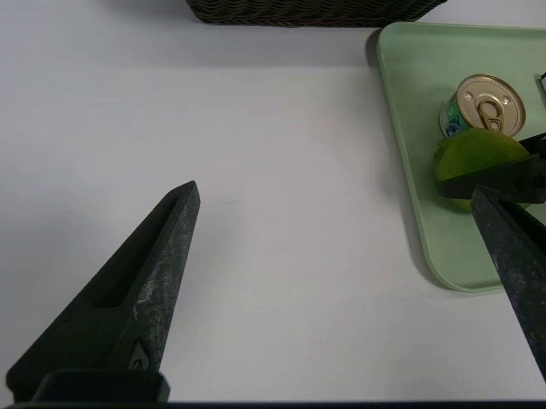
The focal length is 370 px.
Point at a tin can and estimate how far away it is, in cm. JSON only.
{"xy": [484, 105], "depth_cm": 31.7}
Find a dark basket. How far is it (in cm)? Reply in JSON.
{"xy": [375, 16], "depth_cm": 35.4}
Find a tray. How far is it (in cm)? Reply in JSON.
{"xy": [433, 54], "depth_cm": 37.4}
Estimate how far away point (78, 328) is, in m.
0.069
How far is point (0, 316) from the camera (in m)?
0.229
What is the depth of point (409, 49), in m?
0.371
